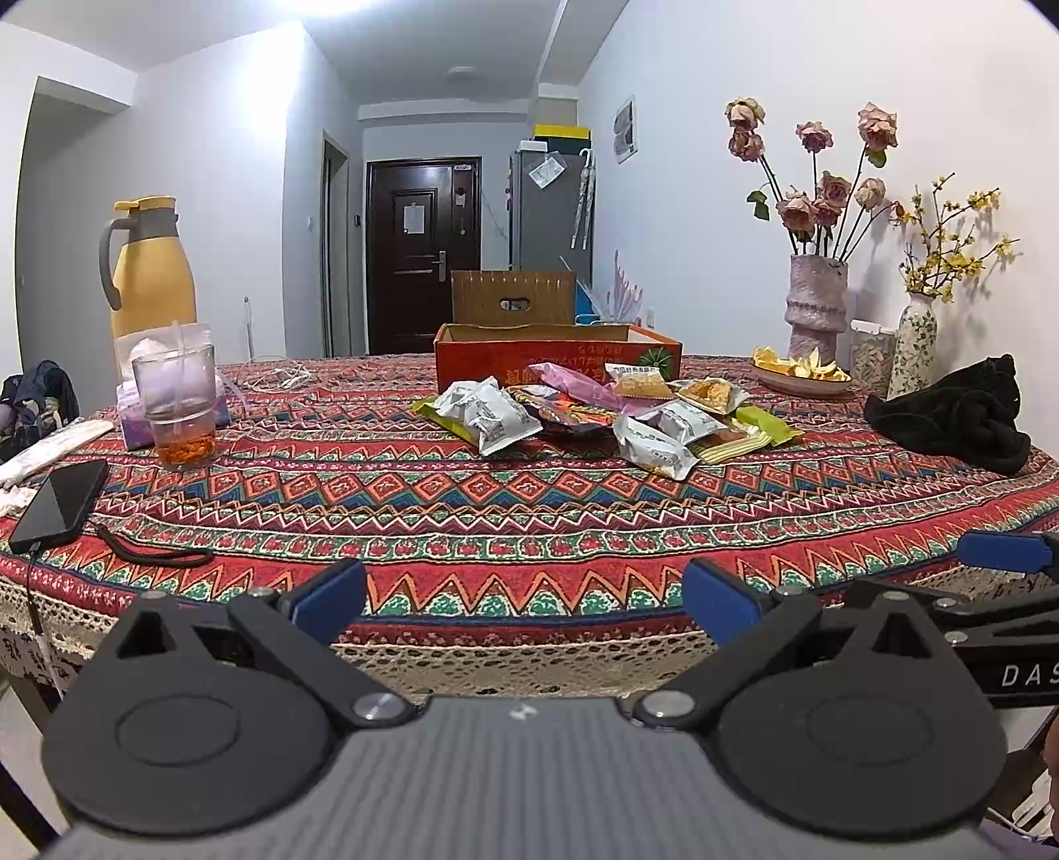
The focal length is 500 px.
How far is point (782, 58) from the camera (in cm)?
88.5
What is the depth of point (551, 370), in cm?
53.4
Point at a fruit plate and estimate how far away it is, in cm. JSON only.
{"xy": [801, 370], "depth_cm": 67.0}
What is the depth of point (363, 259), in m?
4.635
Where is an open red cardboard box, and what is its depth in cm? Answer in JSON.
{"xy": [556, 350], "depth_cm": 62.1}
